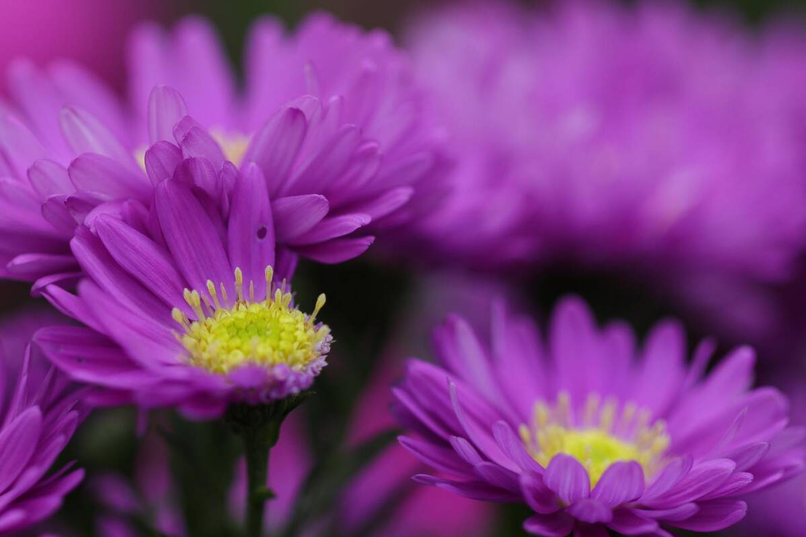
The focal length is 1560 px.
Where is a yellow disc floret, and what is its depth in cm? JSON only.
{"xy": [250, 328], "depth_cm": 10.3}
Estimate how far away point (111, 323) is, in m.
0.10
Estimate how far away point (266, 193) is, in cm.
10.2
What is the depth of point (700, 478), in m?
0.10
